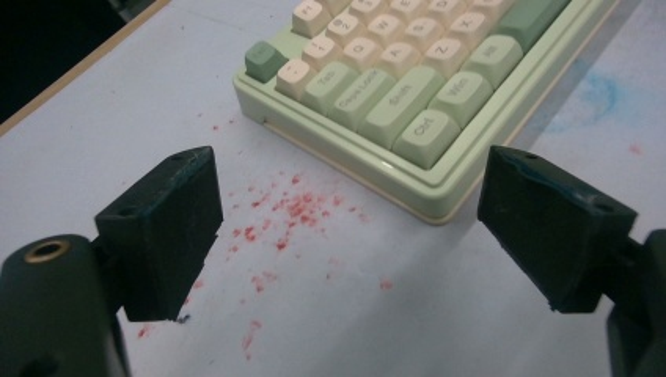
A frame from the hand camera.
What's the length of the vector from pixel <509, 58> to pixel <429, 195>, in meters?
0.069
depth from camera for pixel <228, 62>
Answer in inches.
10.4
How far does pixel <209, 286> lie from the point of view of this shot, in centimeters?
16.0
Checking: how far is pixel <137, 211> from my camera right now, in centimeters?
6.8
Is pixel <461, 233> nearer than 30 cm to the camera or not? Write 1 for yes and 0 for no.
1
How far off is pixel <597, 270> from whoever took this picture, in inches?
2.8
